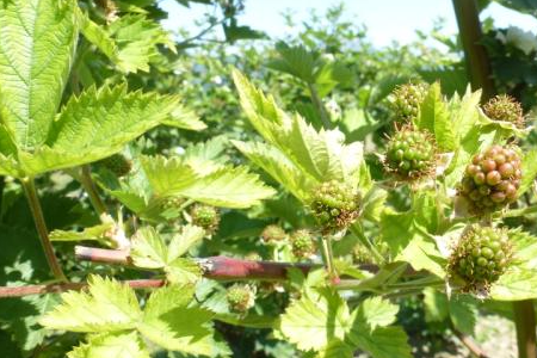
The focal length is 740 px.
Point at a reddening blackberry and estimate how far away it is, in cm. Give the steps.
Location: (492, 179)
Edge pixels: (470, 211), (513, 148)
Size in the image = sqrt((513 - 470)^2 + (211 - 148)^2) = 76 px
Physical size: about 2.2 cm
Distance from the camera = focal length * physical size / size in the image = 740 * 2.2 / 76 = 21.4 cm
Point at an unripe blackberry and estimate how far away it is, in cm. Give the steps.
Location: (481, 257)
Edge pixels: (464, 289), (500, 228)
Size in the image = sqrt((500 - 464)^2 + (289 - 228)^2) = 71 px
Physical size: about 2.1 cm
Distance from the camera = focal length * physical size / size in the image = 740 * 2.1 / 71 = 21.9 cm
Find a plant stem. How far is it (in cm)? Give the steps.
Location: (42, 228)
Edge pixels: (26, 178), (63, 282)
Size in the image = sqrt((63 - 26)^2 + (282 - 178)^2) = 110 px
Physical size: about 3.3 cm
Distance from the camera = focal length * physical size / size in the image = 740 * 3.3 / 110 = 22.2 cm
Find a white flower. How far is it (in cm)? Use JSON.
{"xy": [524, 41], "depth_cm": 36.2}
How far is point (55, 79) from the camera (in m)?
0.21
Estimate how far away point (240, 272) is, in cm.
23.1
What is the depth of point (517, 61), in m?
0.36
